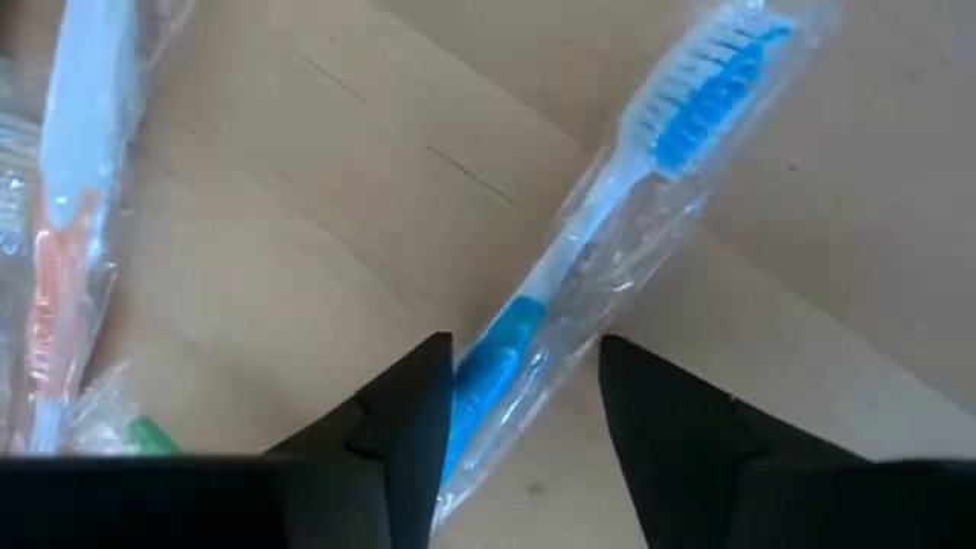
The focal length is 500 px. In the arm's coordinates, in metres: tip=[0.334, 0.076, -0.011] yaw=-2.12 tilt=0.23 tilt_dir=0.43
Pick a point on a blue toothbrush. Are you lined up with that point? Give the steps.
Blue toothbrush: pixel (610, 246)
Going straight down, the gripper lands at: (533, 355)
Offset right in the image ≈ 0.015 m
Offset up in the image ≈ 0.026 m
Image right, in the arm's axes = (cos(yaw), sin(yaw)) = (cos(-2.12), sin(-2.12)) = (-0.522, -0.853)
Image up, in the arm's axes = (-sin(yaw), cos(yaw)) = (0.853, -0.522)
Move = offset right · image right + offset up · image up = 0.015 · (-0.522, -0.853) + 0.026 · (0.853, -0.522) = (0.014, -0.026) m
Goal = tip + move = (0.334, 0.076) + (0.014, -0.026) = (0.348, 0.050) m
Distance to move = √(0.014² + (-0.026)²) = 0.030 m
Lined up (within 0.02 m)? 0.030 ≥ 0.02, so no
